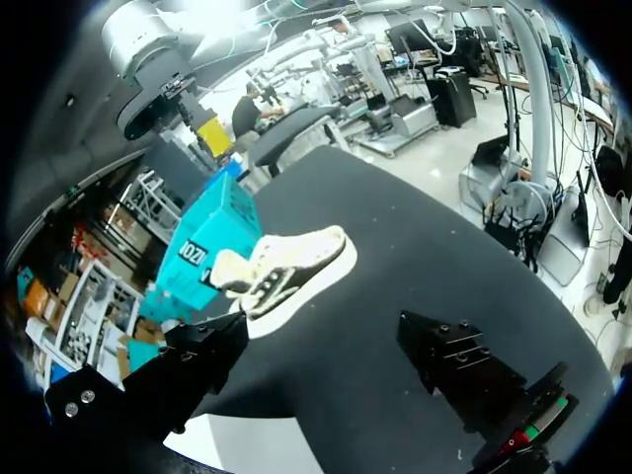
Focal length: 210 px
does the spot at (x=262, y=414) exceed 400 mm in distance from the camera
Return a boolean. False
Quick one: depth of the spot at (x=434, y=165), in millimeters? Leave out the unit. 1430
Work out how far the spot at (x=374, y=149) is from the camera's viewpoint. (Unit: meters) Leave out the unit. 1.925
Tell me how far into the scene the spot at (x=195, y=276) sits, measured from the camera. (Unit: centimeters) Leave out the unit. 45.2
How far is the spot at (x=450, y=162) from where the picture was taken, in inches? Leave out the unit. 53.4
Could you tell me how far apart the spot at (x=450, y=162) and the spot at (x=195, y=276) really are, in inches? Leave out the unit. 70.1
